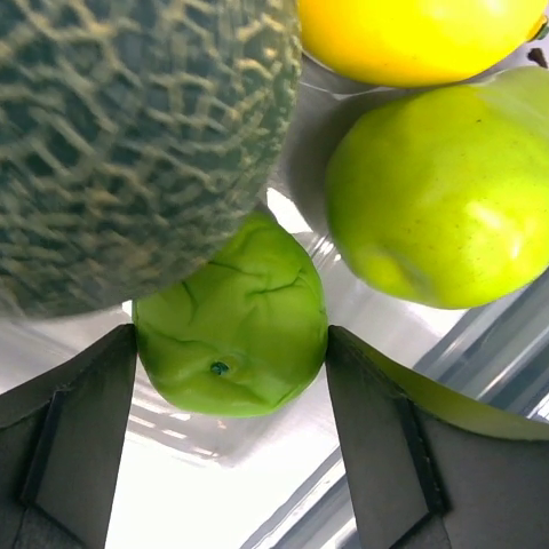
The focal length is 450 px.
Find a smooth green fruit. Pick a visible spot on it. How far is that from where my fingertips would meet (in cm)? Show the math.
Where the fingertips would meet: pixel (230, 338), depth ≈ 14.9 cm
Smooth green fruit: pixel (232, 340), depth ≈ 13.0 cm
Ahead = object depth - fingertip depth = 13.0 - 14.9 = -1.9 cm
Right of the fingertips ≈ 0.1 cm
Down from the fingertips ≈ -0.2 cm
Straight-line distance = √(ahead² + right² + down²) = √((-1.9)² + 0.1² + (-0.2)²) = 1.9 cm
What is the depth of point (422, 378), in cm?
9.9
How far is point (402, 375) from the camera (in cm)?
9.9
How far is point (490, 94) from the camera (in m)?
0.134
